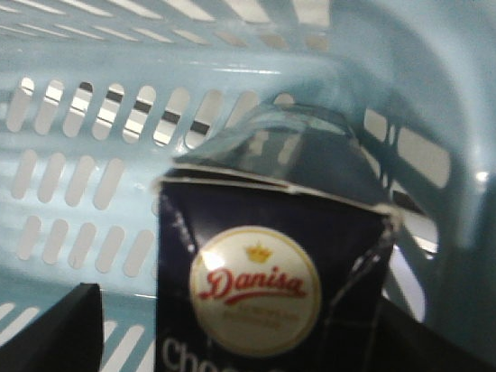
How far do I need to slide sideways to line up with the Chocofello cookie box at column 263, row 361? 0.8 centimeters to the right
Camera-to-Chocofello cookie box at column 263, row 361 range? 7.8 centimeters
